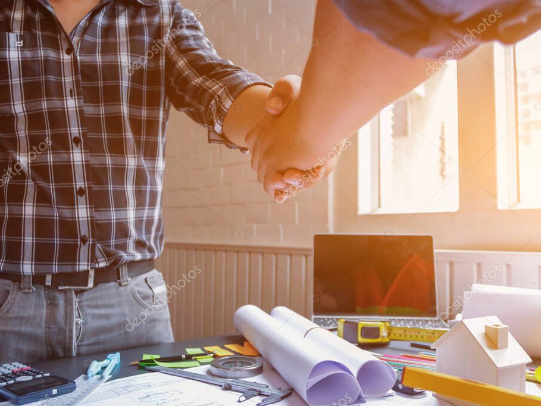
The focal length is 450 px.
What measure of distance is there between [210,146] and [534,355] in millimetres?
1926

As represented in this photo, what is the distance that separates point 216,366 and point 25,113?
0.67m

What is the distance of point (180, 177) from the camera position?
2698mm

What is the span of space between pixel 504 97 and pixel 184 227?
6.03 feet

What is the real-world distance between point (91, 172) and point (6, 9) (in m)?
0.43

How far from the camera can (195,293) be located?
2470mm

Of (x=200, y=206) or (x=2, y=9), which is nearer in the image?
(x=2, y=9)

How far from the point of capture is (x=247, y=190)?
225 cm

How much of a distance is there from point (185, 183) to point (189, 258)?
1.47 feet

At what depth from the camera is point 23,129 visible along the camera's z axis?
0.96m

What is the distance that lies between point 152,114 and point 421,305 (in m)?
0.88

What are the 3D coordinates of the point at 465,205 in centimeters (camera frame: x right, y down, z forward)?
(66, 1, 150)

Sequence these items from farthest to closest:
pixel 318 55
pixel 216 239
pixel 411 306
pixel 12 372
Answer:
1. pixel 216 239
2. pixel 411 306
3. pixel 12 372
4. pixel 318 55

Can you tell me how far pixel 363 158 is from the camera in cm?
184

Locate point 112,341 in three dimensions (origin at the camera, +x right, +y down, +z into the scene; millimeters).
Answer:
(-336, 295, 960)

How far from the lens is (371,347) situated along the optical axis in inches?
40.5

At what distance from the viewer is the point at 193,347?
96 cm

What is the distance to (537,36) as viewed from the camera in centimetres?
139

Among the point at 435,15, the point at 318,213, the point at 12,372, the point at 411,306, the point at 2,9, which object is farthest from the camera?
the point at 318,213

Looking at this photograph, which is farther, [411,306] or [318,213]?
[318,213]

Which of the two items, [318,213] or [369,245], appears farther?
[318,213]

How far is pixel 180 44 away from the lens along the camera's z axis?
102cm

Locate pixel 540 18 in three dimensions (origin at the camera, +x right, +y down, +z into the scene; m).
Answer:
(0.13, -0.09, 0.21)
